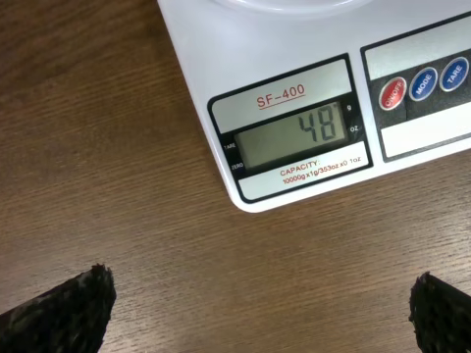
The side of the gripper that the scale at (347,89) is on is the right.
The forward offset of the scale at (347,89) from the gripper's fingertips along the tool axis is 8 cm.
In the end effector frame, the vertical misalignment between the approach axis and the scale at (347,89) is 4 cm up.
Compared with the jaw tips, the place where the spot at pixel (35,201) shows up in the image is higher.
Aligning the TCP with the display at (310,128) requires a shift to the right.
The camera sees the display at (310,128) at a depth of 15 cm.
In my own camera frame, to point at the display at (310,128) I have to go up.
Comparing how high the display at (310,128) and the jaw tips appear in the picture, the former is higher.
